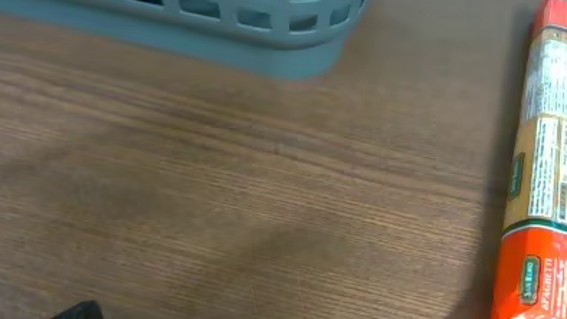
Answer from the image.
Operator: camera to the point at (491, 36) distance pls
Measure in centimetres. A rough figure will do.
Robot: Roughly 36cm.
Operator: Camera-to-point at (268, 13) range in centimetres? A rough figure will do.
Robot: Roughly 27cm.
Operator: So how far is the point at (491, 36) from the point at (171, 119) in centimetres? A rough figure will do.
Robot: Roughly 25cm.
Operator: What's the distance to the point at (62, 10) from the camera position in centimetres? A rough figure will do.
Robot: Roughly 34cm.
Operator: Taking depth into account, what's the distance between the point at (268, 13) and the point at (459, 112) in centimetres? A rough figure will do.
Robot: Roughly 14cm.
